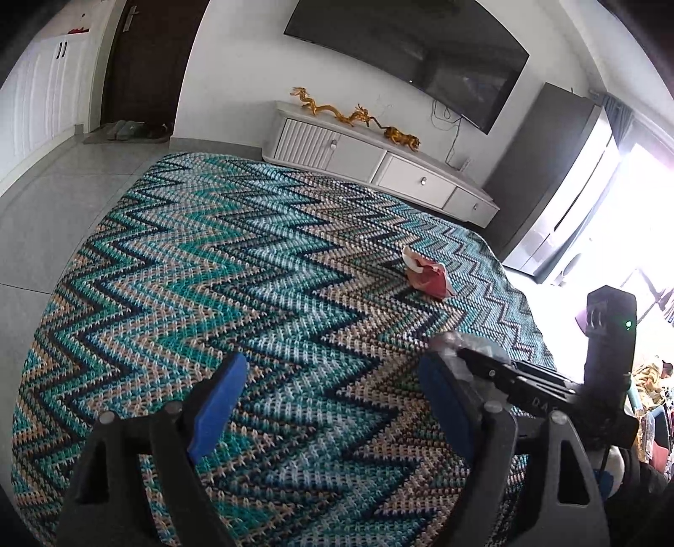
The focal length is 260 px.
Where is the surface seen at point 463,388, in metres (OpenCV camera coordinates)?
(0.047, 0.038, 0.079)

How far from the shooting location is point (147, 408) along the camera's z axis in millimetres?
100

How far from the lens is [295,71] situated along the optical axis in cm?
105.7

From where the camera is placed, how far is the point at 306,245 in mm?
242

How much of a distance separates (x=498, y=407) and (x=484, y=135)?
7.359 feet

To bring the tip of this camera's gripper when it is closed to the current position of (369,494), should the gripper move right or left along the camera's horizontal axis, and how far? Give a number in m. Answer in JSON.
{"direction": "right", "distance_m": 0.021}

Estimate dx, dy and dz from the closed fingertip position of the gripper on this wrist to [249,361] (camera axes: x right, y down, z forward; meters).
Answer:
(-0.051, 0.012, 0.016)

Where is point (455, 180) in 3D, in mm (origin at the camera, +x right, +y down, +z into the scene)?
(826, -701, 1522)

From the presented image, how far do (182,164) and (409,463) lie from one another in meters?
0.39

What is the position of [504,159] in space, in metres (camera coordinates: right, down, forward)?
(1.505, -1.093, 1.727)

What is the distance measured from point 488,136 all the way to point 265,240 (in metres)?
2.20

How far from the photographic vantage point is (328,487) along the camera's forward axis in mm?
108

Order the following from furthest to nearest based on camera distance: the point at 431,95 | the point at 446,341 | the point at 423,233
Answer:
the point at 431,95
the point at 423,233
the point at 446,341

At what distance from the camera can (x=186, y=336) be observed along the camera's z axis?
0.14 metres

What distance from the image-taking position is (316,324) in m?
0.18

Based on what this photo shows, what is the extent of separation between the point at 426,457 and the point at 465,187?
73.51 inches

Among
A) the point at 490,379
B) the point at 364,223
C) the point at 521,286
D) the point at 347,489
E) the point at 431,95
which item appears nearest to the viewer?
the point at 347,489

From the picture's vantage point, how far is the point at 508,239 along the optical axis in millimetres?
1738

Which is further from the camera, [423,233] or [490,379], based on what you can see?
[423,233]

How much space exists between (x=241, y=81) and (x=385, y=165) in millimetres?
973

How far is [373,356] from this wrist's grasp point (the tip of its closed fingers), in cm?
6.4

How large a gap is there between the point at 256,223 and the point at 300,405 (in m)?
0.17

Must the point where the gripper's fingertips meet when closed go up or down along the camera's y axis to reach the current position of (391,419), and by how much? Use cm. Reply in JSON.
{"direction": "down", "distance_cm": 5.5}

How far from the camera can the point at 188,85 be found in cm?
96.1

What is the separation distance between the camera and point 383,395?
0.537ft

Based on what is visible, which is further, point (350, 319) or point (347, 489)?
point (350, 319)

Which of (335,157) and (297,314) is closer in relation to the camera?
(297,314)
